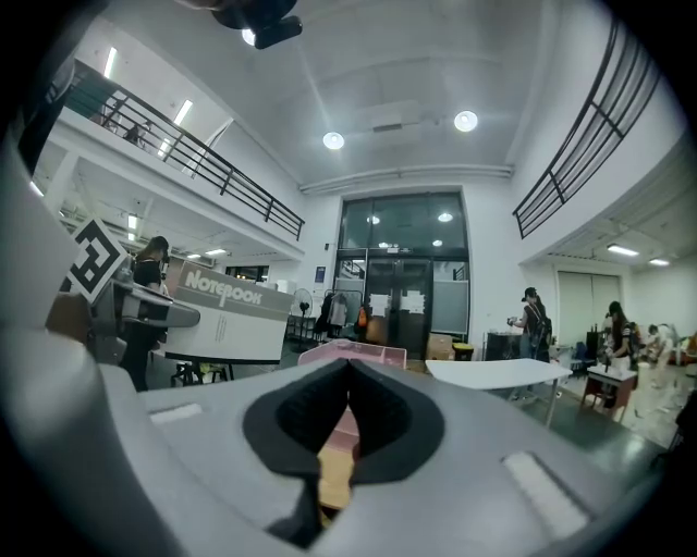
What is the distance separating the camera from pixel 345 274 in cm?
459.1

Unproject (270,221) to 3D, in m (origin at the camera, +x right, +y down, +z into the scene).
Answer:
(-2.022, -1.441, 3.840)

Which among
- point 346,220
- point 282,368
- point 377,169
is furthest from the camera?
point 346,220

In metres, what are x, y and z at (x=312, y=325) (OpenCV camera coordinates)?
(-1.007, 1.290, 4.224)

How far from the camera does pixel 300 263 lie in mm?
4824

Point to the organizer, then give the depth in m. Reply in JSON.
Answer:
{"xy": [354, 354], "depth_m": 0.680}

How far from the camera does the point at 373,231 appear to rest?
4.571 meters

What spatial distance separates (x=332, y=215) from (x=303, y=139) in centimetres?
223.7

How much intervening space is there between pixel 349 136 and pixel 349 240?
9.124 feet

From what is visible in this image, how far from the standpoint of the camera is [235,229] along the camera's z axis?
2.889 metres

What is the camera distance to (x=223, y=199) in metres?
2.495

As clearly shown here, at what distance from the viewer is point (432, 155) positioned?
11.118 ft

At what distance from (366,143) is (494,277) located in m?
4.399

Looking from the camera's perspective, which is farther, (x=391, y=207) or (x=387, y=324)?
(x=391, y=207)

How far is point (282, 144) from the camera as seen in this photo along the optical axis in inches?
133.46

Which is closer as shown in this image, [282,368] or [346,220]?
[282,368]

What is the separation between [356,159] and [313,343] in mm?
5076

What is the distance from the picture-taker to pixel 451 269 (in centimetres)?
366.4
